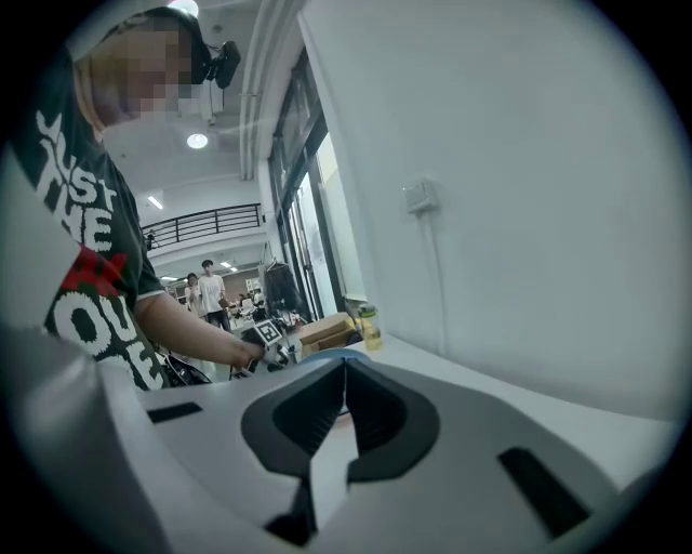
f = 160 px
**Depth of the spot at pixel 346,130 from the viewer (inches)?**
23.8 in

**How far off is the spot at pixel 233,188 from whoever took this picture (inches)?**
158.9 in

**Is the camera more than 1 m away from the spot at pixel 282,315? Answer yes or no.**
yes

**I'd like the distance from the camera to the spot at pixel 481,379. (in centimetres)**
30.2 cm

